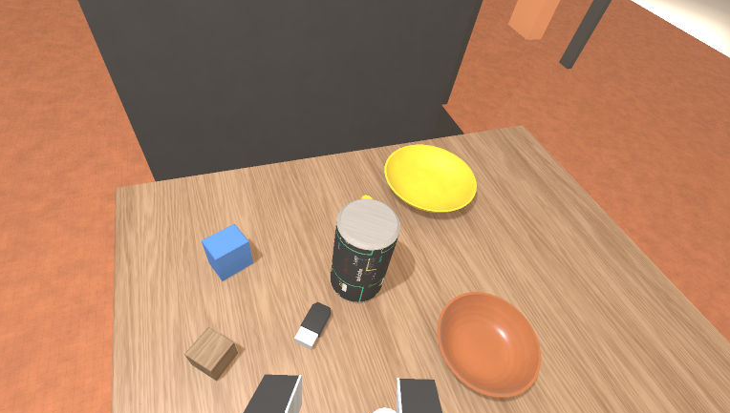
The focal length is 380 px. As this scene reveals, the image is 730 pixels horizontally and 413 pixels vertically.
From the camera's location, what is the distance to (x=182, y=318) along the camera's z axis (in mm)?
417

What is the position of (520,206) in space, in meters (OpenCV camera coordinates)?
(0.250, 0.000, 0.598)

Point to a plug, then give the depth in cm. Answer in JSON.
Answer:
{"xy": [312, 324], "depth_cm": 41.6}

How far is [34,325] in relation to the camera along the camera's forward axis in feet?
4.034

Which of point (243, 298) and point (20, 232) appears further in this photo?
point (20, 232)

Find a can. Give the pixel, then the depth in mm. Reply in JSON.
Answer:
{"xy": [363, 249], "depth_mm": 365}

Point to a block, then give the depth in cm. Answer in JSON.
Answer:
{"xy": [211, 353], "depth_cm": 36.6}

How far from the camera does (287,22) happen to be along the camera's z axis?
2.347 feet

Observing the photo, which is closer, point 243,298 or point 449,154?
point 243,298

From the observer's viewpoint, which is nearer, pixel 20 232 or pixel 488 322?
pixel 488 322

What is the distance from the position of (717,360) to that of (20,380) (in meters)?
1.640

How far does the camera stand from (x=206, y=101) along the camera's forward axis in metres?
0.777

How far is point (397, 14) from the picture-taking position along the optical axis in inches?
30.82

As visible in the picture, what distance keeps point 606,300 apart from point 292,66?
694 mm

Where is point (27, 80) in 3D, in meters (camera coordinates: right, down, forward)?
(-1.755, -0.655, 2.004)

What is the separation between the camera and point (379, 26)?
788mm

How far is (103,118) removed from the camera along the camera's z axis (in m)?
1.893

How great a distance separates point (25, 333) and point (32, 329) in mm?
18

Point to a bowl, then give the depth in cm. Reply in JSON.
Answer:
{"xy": [488, 344], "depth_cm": 43.6}

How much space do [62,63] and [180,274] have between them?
2395 millimetres

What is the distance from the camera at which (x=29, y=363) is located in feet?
3.795
